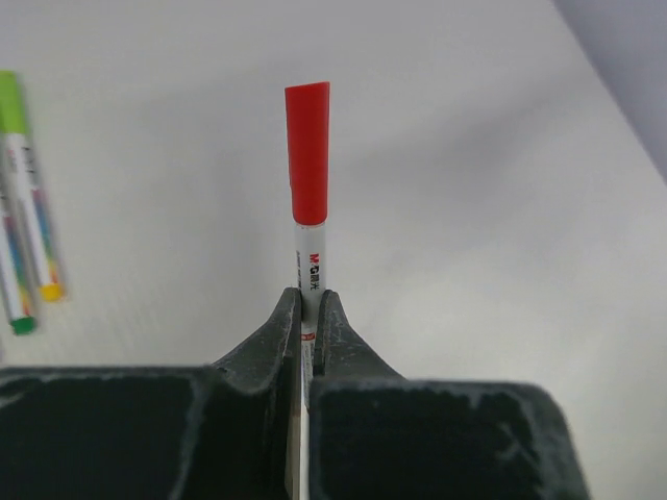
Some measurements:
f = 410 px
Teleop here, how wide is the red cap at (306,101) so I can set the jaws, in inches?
0.4 in
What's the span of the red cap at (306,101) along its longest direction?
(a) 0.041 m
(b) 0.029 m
(a)
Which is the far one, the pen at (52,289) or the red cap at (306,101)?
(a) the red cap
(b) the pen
(b)
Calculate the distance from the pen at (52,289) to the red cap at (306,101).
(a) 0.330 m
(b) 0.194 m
(b)
